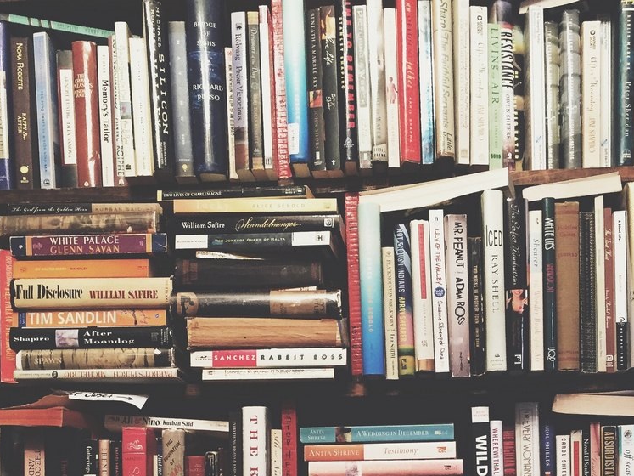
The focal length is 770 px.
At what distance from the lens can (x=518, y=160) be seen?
1235 mm

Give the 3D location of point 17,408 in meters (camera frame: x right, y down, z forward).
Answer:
(-0.47, 0.27, 1.21)

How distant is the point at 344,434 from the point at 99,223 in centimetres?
51

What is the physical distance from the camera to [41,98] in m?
1.27

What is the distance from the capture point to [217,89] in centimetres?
123

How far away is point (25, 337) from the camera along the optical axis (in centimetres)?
120

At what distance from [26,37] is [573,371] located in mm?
1043

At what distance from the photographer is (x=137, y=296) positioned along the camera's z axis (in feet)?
3.94

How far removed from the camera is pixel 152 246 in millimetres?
1201

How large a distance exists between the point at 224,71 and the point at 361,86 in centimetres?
23

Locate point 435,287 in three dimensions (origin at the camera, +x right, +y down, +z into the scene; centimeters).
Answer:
(19, 8, 120)

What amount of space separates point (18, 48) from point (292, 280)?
599 mm

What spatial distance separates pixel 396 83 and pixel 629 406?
2.06 feet

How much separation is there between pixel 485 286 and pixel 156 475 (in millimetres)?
602

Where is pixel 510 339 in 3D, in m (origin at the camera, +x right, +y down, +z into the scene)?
(0.30, 0.16, 1.18)

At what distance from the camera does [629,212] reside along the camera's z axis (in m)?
1.19

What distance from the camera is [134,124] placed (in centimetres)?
123

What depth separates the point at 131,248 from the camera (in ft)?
3.95
